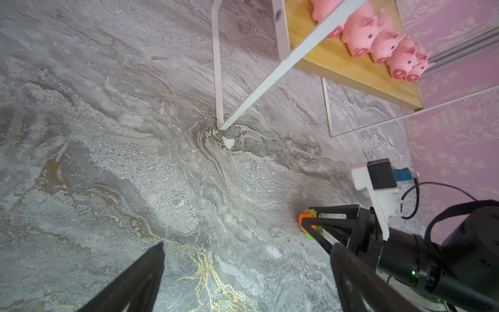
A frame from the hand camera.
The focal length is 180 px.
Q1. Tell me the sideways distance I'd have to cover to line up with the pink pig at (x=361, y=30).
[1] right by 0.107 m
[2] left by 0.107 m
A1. 1

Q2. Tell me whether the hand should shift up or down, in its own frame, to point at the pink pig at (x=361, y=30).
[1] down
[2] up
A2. 2

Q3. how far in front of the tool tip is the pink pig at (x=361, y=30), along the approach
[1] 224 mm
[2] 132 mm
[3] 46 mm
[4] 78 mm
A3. 2

